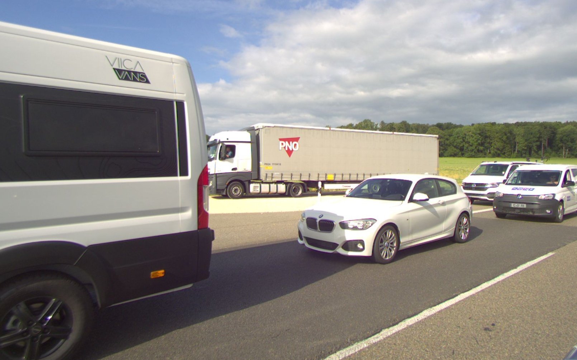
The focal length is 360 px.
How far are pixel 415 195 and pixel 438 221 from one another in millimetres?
927

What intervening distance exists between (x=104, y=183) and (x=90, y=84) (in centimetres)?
76

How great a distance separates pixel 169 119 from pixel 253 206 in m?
12.2

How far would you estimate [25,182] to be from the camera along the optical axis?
8.27 feet

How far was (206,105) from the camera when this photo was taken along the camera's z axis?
3.36 m

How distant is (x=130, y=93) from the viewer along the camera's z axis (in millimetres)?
2986

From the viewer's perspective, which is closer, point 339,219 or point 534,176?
point 339,219

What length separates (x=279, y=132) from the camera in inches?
803

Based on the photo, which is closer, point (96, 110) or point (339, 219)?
point (96, 110)

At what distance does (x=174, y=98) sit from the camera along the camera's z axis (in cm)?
323

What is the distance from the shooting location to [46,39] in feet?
8.76

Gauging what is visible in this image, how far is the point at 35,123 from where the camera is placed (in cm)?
411

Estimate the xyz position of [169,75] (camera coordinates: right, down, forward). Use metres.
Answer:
(-1.07, -0.91, 3.22)

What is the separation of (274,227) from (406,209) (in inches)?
157

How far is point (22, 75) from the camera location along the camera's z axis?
255 centimetres

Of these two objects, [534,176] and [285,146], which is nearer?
[534,176]

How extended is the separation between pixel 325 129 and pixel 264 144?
4106 mm

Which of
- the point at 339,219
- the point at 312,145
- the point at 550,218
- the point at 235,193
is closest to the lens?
the point at 339,219

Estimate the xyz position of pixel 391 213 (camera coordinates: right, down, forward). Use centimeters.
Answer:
(168, 53, 578)

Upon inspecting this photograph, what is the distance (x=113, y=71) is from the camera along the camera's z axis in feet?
9.66

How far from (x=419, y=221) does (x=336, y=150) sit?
623 inches

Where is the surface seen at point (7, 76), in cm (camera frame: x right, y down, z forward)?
(-194, -69, 250)

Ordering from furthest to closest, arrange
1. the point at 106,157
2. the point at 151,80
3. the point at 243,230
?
the point at 243,230 → the point at 151,80 → the point at 106,157
